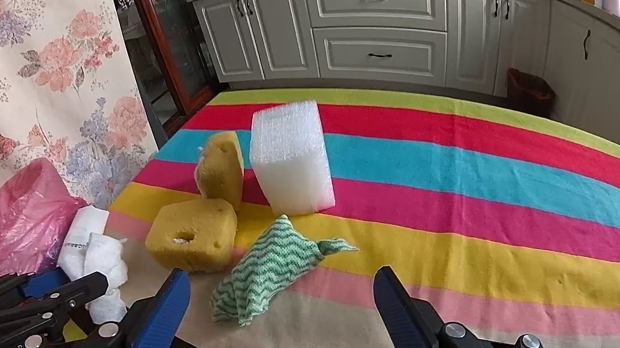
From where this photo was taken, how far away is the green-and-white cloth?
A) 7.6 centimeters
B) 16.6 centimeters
B)
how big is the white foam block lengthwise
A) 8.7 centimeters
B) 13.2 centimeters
A)
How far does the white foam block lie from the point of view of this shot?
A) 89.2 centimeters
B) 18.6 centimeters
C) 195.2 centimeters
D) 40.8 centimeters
B)
